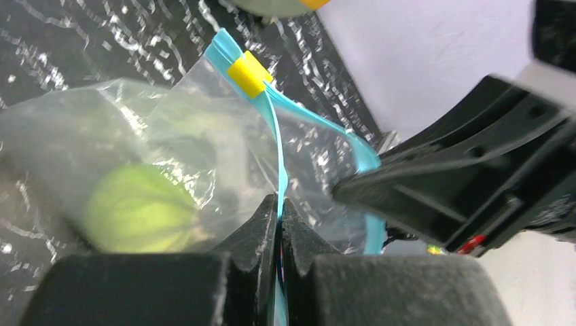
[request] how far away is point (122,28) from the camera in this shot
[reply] 36.1 centimetres.
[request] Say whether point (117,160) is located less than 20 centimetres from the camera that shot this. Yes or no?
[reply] No.
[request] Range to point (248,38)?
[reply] 49.8 centimetres.
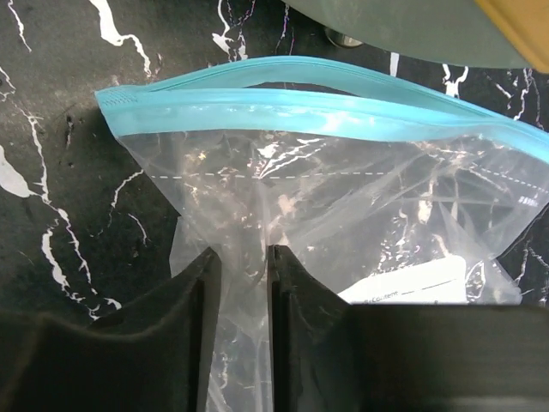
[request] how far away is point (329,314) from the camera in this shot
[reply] 8.0 centimetres.
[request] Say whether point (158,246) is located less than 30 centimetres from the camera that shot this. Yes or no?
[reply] Yes.
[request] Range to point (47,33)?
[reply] 14.2 centimetres.
